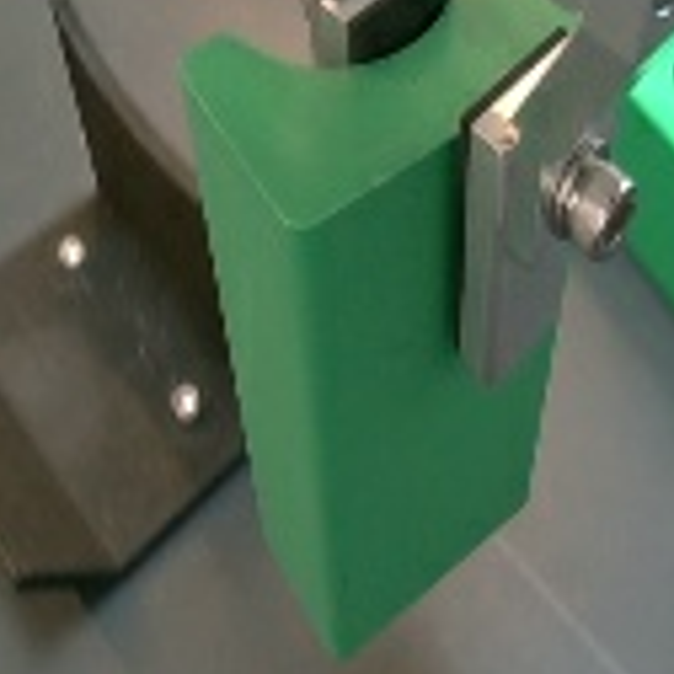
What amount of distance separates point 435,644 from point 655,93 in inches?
7.06

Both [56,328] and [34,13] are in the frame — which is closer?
[56,328]

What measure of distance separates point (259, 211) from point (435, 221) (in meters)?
0.030

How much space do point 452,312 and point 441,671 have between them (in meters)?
0.135

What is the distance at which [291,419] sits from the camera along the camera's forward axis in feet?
0.519

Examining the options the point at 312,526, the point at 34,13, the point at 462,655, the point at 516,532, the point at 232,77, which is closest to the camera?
the point at 232,77

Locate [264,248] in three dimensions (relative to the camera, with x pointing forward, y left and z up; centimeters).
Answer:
(13.9, 1.1, 1.1)

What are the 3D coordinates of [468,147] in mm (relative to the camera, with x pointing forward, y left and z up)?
(136, -21, 23)

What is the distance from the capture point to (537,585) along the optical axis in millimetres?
274

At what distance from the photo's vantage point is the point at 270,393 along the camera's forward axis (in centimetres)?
16.4

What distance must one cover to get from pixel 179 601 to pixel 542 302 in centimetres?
17.0

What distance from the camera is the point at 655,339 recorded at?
32.4cm

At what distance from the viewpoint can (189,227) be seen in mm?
298

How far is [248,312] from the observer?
157mm

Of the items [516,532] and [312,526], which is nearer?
[312,526]

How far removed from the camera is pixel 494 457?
191mm

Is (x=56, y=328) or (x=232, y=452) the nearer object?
(x=232, y=452)

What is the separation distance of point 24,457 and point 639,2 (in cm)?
24.2

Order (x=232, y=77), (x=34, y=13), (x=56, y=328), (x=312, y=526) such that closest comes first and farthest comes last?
(x=232, y=77)
(x=312, y=526)
(x=56, y=328)
(x=34, y=13)

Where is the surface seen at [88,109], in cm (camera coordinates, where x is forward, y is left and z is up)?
(32.9, 9.3, 6.3)

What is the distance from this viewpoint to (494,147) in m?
0.126

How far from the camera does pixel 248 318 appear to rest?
0.518ft

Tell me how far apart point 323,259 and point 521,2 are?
0.050m
